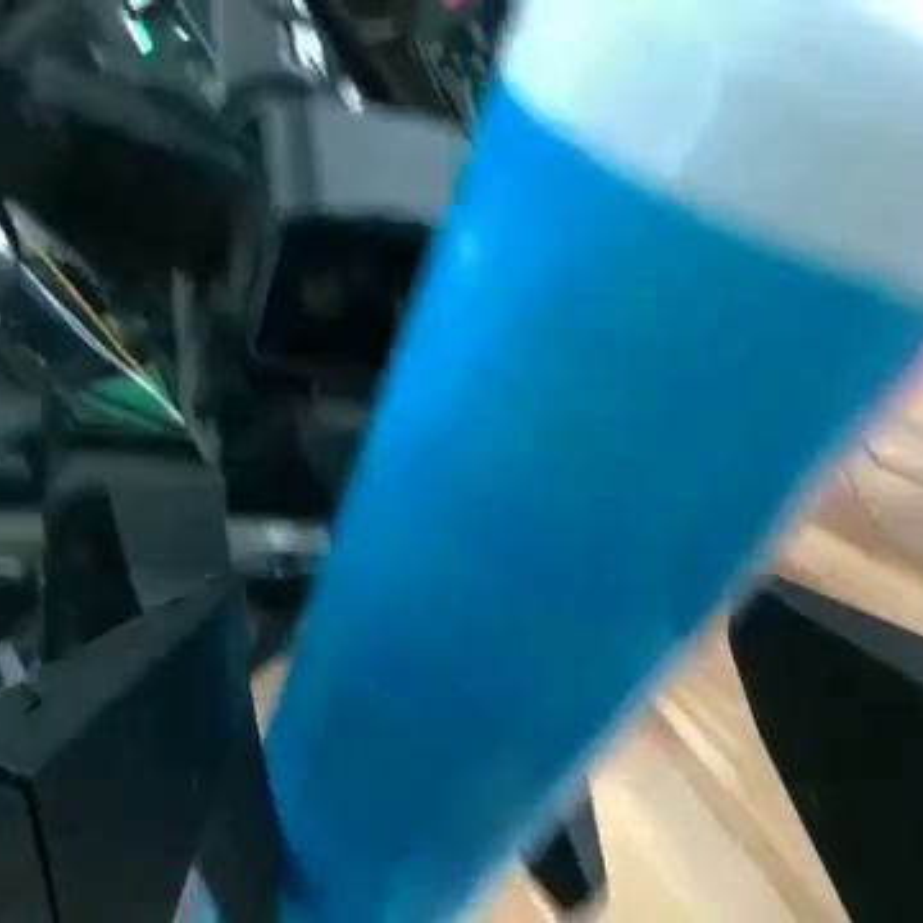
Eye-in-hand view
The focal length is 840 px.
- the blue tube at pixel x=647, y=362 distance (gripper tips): 5 cm
